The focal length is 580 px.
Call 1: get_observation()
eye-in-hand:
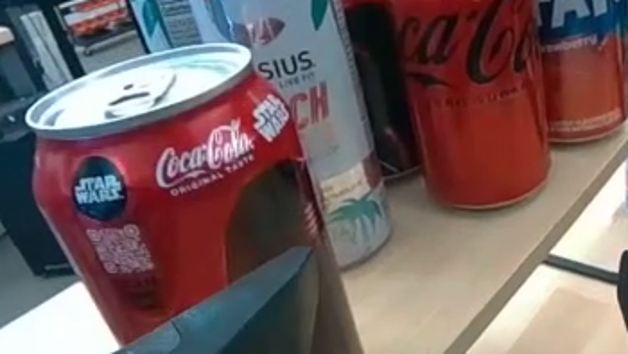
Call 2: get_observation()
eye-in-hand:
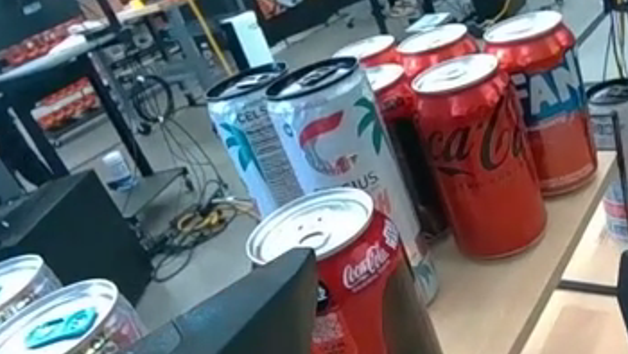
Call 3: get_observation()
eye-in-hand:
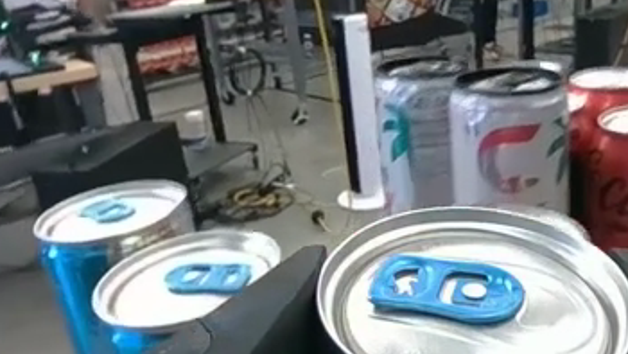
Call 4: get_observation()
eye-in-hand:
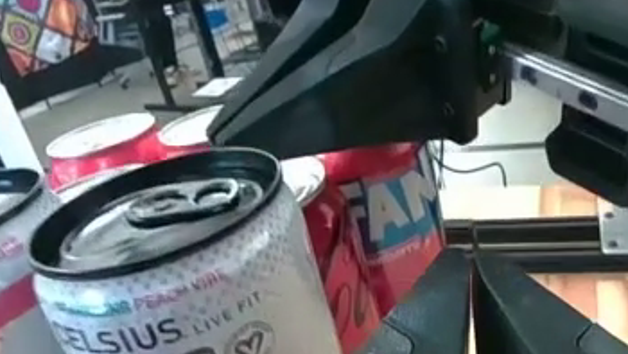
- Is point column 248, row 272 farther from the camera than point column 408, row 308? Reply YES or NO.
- YES
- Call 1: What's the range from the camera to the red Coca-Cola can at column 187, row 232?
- 5 inches
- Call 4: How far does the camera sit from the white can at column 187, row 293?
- 5 inches
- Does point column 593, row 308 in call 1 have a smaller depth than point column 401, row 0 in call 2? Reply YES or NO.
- YES
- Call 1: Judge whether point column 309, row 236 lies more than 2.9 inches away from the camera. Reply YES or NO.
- YES
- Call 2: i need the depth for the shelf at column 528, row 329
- 12 inches
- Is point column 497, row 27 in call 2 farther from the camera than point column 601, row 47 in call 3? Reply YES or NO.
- NO
